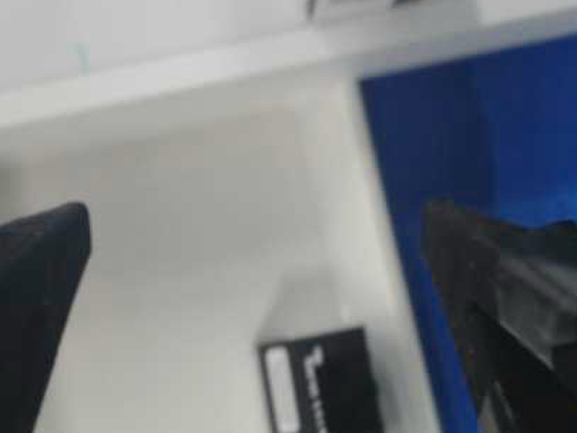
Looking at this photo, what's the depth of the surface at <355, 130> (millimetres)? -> About 423 millimetres
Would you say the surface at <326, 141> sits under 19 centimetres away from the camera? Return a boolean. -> False
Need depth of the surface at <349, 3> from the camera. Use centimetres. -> About 37 centimetres
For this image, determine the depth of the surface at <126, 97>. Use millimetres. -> About 372 millimetres
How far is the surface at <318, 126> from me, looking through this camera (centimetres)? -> About 45 centimetres
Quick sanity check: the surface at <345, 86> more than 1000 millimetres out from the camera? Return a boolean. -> False
